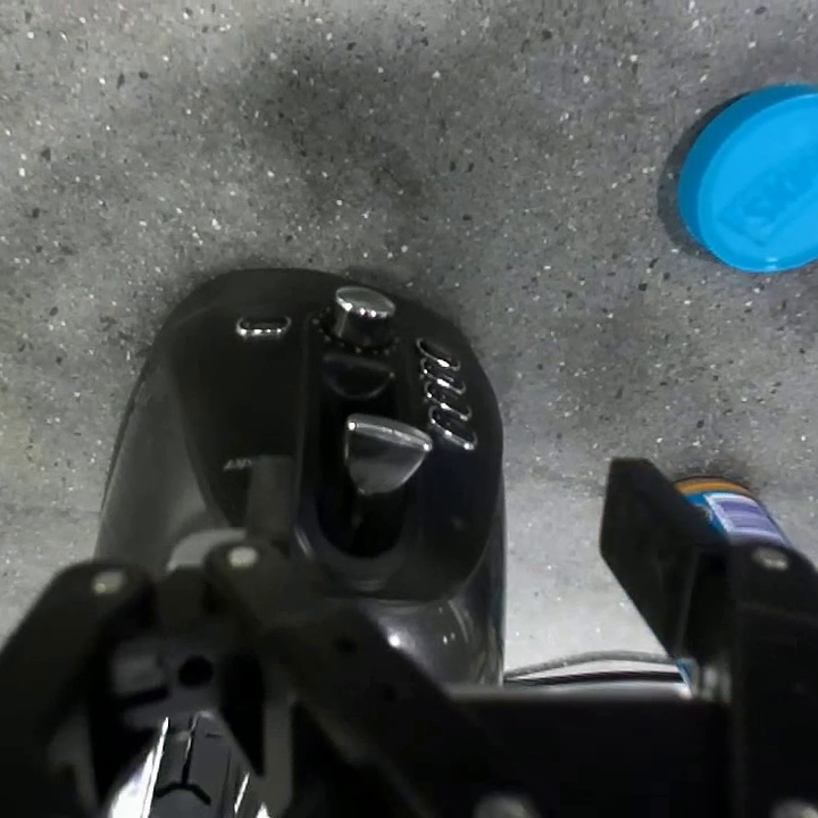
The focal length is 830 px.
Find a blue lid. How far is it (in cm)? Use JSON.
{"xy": [781, 175], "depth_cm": 32.9}
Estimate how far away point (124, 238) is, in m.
0.35
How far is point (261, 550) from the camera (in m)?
0.12
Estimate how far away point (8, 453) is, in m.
0.41
